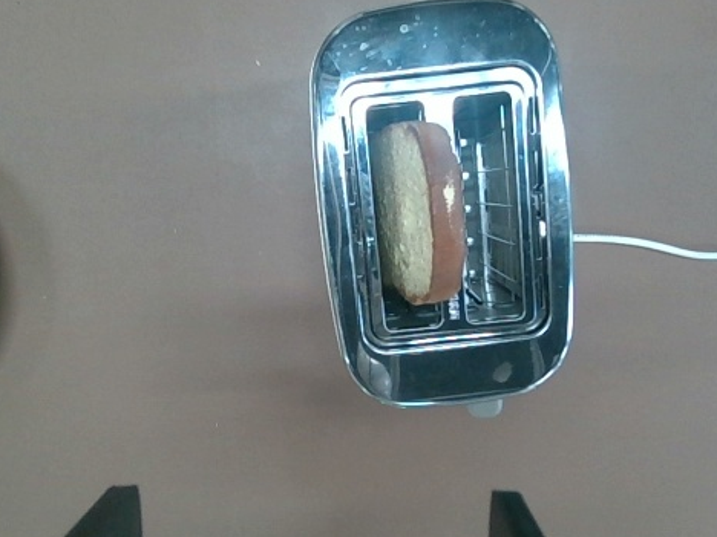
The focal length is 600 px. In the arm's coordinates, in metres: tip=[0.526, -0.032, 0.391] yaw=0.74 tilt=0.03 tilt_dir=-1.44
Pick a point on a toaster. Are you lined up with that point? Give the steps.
Toaster: at (457, 372)
Where the gripper would land: (345, 336)
Offset right in the image ≈ 0.071 m
Offset up in the image ≈ -0.026 m
Image right, in the arm's axes = (cos(yaw), sin(yaw)) = (cos(0.74), sin(0.74)) = (0.738, 0.674)
Image up, in the arm's axes = (-sin(yaw), cos(yaw)) = (-0.674, 0.738)
Move = offset right × image right + offset up × image up = 0.071 × (0.738, 0.674) + (-0.026) × (-0.674, 0.738) = (0.070, 0.029) m
New position = tip + move = (0.526, -0.032) + (0.070, 0.029) = (0.596, -0.003) m
Distance to move = √(0.070² + 0.029²) = 0.076 m
Lined up (within 0.02 m)? 0.076 ≥ 0.02, so no
